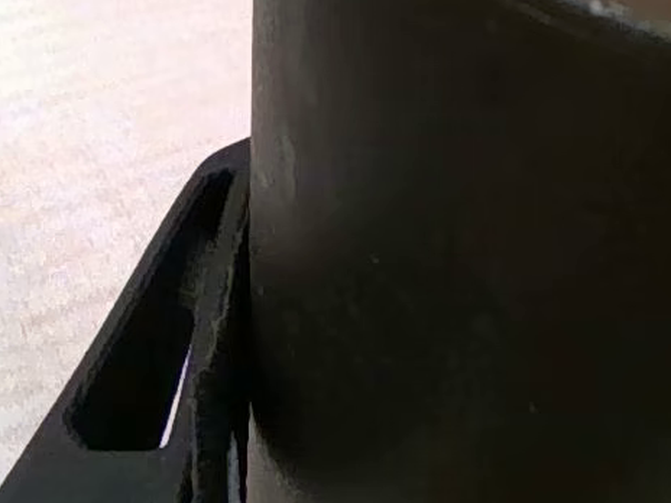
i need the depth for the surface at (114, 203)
20.7 centimeters
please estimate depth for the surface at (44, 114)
22.6 centimeters
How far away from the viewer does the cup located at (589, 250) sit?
5.8 centimeters
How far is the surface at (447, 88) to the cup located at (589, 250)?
1.4 centimeters
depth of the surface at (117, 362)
9.3 centimeters
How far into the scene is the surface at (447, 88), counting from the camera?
5.6 centimeters
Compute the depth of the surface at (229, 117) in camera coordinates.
23.2 centimeters
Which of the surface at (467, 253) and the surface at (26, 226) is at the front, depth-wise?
the surface at (467, 253)
